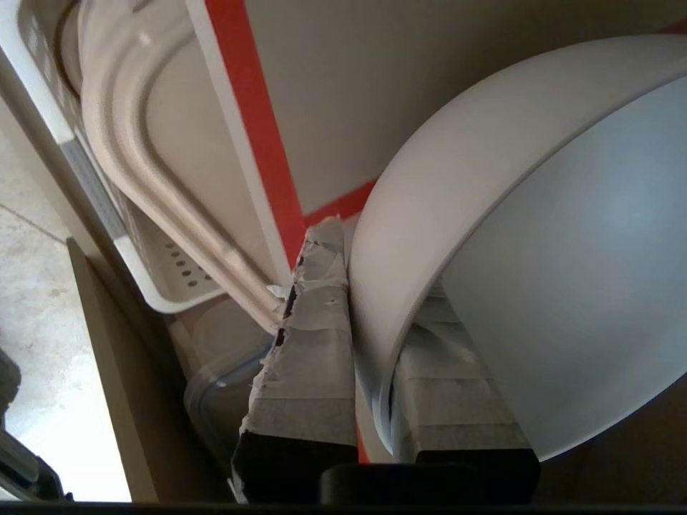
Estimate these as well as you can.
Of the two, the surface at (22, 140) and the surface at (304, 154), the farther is the surface at (22, 140).
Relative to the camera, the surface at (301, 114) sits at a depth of 5.4in.
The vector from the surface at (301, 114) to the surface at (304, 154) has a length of 0.5in.
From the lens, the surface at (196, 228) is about 9.6in away.
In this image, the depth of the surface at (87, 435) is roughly 29.6in.
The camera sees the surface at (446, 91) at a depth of 6.4in.
